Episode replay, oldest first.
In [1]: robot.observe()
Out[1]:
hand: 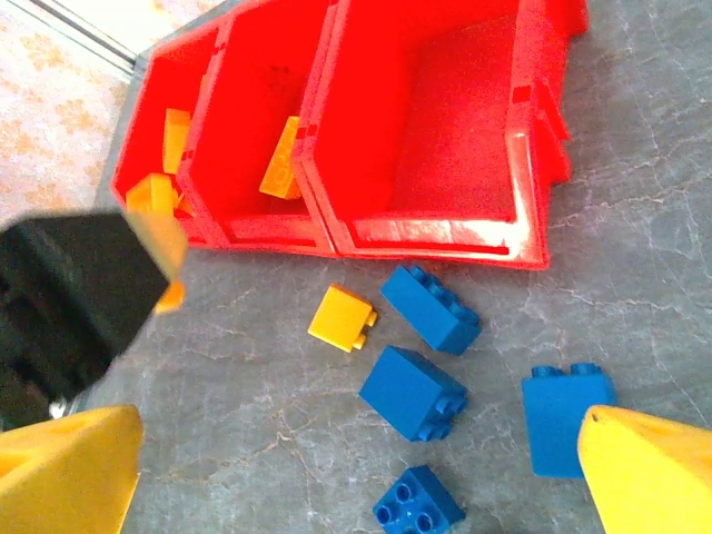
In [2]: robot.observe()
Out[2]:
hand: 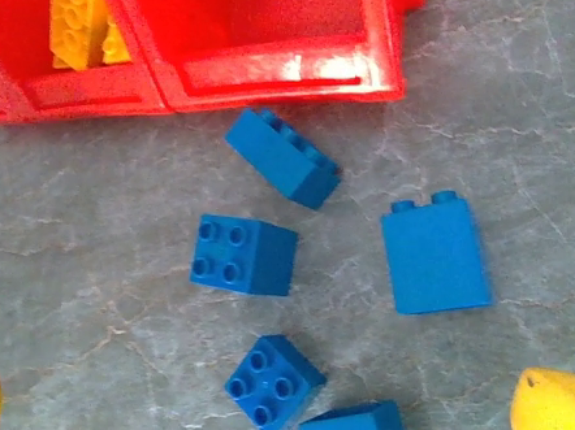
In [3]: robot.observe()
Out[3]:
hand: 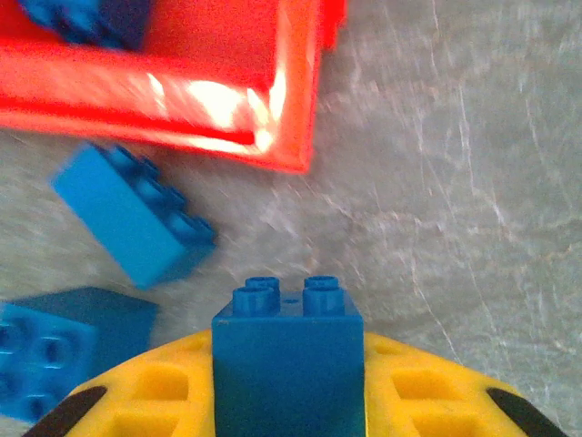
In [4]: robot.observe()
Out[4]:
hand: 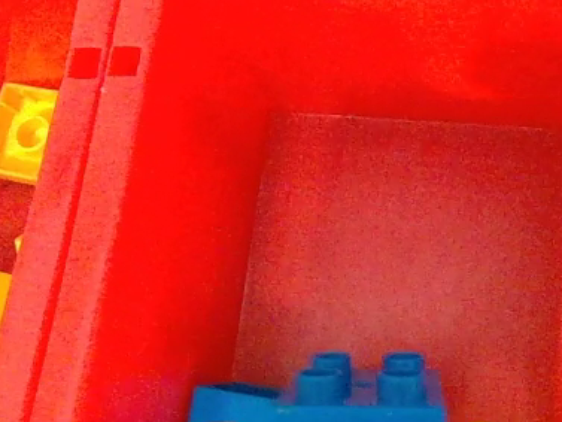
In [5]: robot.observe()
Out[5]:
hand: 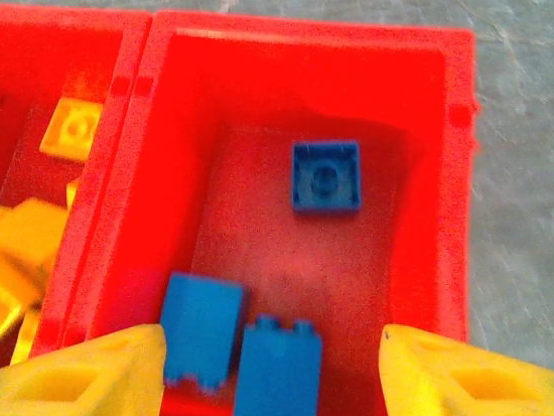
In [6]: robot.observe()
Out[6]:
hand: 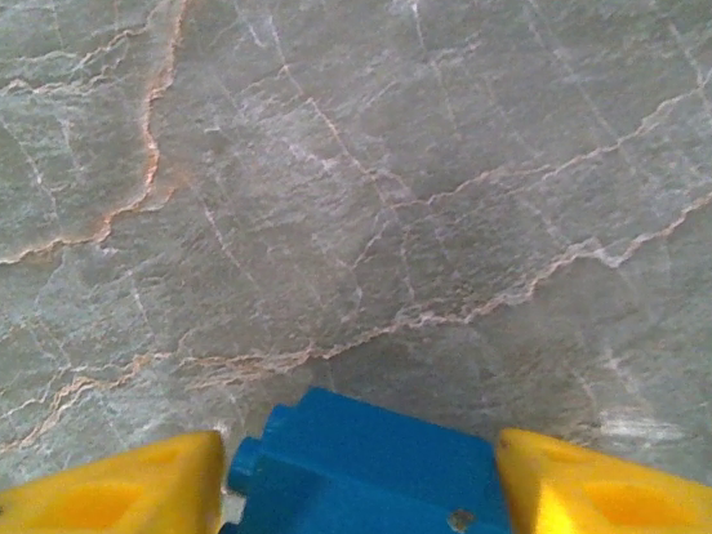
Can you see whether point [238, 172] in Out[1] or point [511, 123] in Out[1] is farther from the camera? point [238, 172] in Out[1]
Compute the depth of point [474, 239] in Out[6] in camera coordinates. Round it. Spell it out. four inches
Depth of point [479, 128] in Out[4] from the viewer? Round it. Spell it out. seven inches
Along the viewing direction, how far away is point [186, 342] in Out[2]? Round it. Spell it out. eleven inches
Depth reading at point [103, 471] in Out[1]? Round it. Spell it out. three inches
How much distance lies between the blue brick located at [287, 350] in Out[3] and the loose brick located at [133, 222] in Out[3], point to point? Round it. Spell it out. three inches
